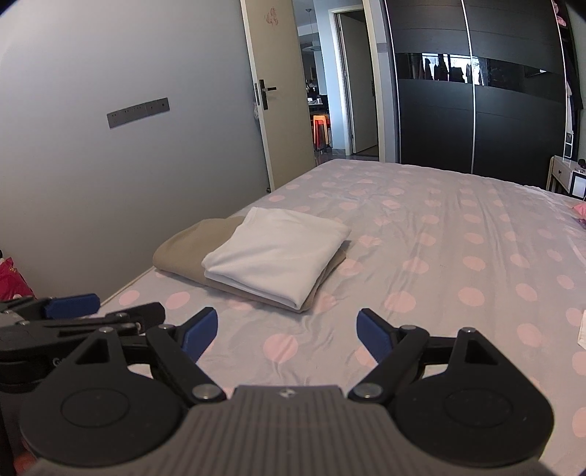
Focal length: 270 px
The bed at [457, 227] or the point at [181, 192], which one's closer? the bed at [457, 227]
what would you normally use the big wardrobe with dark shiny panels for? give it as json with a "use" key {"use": "storing clothes"}
Pick the nearer of the point at [177, 357] and the point at [364, 48]. the point at [177, 357]
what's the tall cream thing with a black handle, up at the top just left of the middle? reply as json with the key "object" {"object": "door"}
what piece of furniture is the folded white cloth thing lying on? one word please bed
The folded beige garment at [182, 249] is how far from the camera, in cm? A rough figure will do. 76 cm
Check: the folded white garment at [275, 249] nearer than 100 cm to camera? True or false? true
